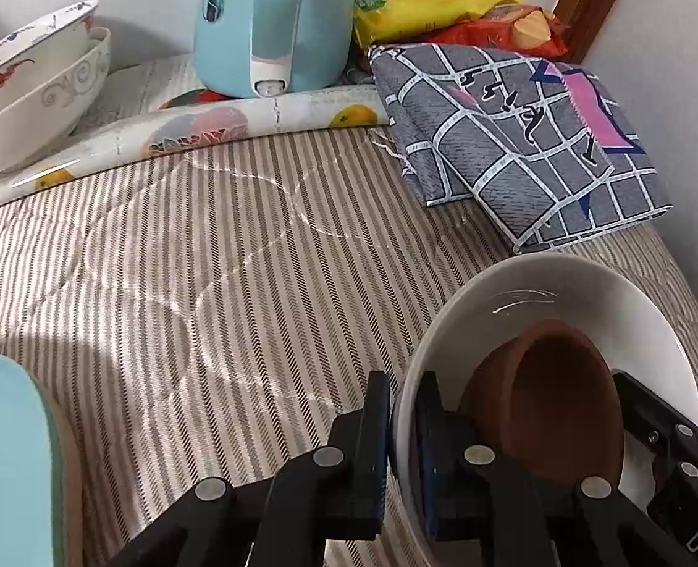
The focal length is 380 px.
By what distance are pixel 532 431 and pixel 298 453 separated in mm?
107

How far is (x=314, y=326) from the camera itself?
0.203m

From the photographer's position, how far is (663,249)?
0.288m

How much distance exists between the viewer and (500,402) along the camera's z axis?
0.303ft

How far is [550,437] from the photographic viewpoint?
118mm

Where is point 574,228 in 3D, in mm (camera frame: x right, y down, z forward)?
(181, -46, 268)

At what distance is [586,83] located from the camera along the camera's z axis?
0.290 metres

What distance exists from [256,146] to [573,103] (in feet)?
0.905

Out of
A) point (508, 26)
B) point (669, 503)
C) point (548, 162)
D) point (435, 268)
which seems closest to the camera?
point (669, 503)

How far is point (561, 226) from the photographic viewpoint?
26.0cm

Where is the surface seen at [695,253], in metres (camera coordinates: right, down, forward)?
(0.441, -0.041, 0.336)

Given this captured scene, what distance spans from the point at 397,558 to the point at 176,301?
177mm

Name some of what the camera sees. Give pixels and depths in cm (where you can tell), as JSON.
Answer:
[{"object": "white plate", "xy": [622, 314], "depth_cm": 11.9}, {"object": "folded grey checked cloth", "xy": [517, 141]}, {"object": "rolled fruit-print mat", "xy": [159, 141], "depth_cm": 23.9}, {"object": "brown bowl", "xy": [561, 400], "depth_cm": 12.1}]

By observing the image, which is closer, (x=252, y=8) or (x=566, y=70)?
(x=252, y=8)

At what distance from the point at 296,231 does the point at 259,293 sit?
1.92 inches

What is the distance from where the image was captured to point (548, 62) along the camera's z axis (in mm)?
268

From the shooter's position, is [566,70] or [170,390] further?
[566,70]

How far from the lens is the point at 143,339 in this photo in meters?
0.186
